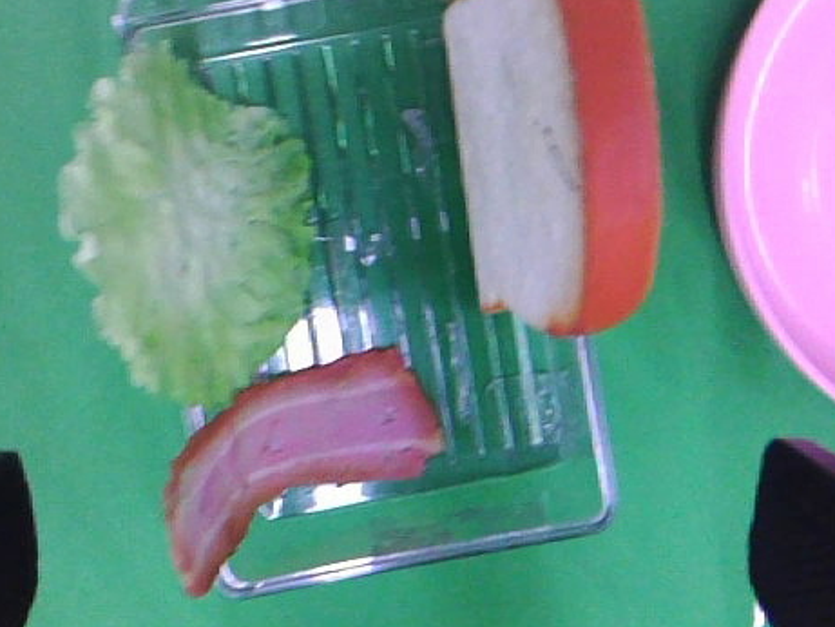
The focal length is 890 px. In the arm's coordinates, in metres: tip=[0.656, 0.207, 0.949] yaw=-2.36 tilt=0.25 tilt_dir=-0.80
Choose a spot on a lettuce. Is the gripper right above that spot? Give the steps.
Lettuce: pixel (189, 243)
Going straight down, the gripper lands at: (380, 296)
Gap right in the image: about -0.064 m
Gap up in the image: about 0.022 m
Image right, in the arm's axes = (cos(yaw), sin(yaw)) = (cos(-2.36), sin(-2.36)) = (-0.710, -0.704)
Image up, in the arm's axes = (-sin(yaw), cos(yaw)) = (0.704, -0.710)
Move = gap right * image right + gap up * image up = -0.064 * (-0.710, -0.704) + 0.022 * (0.704, -0.710) = (0.061, 0.029) m
New position = tip + move = (0.656, 0.207) + (0.061, 0.029) = (0.717, 0.236) m
Length of the move = sqrt(0.061^2 + 0.029^2) = 0.068 m
Lined up (within 0.02 m)? 0.068 >= 0.02, so no
